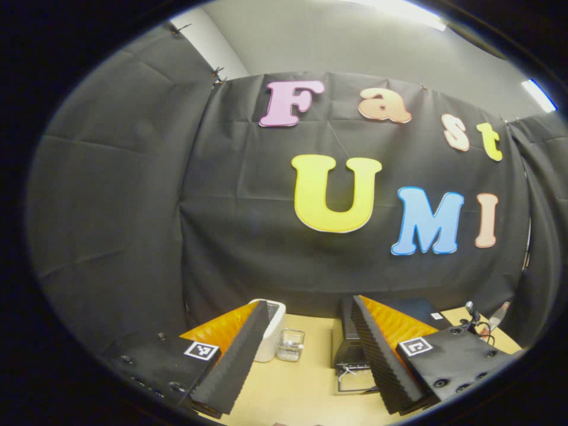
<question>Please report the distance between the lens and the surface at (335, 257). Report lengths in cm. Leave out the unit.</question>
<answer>68.4</answer>
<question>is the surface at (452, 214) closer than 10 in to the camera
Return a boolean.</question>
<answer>False</answer>
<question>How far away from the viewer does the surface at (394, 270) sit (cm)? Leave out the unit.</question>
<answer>63.7</answer>
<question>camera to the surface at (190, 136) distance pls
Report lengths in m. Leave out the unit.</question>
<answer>0.743</answer>
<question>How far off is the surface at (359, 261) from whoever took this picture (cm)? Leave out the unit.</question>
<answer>66.7</answer>
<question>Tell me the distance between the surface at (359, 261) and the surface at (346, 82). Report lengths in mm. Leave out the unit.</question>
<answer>950</answer>
